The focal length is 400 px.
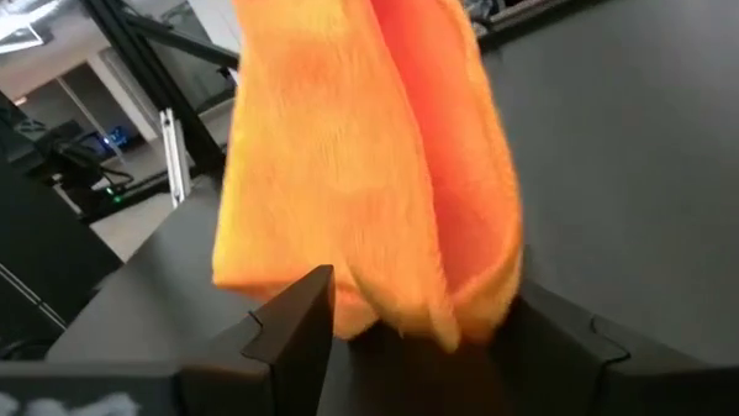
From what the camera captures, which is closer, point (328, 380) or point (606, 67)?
point (328, 380)

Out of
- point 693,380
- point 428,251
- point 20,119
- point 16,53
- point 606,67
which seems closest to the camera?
point 693,380

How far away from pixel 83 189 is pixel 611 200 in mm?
758

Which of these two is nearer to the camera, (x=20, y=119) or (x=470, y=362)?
(x=470, y=362)

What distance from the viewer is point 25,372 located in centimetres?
3.4

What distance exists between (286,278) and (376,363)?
7.2 cm

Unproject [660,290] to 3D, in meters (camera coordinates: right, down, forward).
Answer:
(0.110, 0.031, 0.149)

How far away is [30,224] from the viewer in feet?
6.900

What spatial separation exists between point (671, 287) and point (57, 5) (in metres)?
5.370

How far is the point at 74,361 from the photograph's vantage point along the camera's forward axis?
11.56 inches

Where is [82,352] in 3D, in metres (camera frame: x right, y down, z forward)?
(-0.220, 0.110, 0.299)

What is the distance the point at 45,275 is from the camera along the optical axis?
2096 mm

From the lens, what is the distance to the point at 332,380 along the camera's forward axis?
18.0cm

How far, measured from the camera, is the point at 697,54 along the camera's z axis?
280 mm

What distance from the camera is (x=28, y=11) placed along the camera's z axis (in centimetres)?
389.7

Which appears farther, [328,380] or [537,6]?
[537,6]

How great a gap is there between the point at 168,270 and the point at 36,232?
238.8cm

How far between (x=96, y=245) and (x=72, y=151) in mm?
2158

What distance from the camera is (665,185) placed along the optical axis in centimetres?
19.2

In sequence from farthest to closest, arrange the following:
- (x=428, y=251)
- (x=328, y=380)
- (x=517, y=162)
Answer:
(x=517, y=162)
(x=328, y=380)
(x=428, y=251)

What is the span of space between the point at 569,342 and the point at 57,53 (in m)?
5.459

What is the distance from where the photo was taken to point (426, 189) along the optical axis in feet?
0.294

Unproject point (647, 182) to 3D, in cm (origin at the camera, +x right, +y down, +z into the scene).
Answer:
(13.9, -1.3, 20.0)
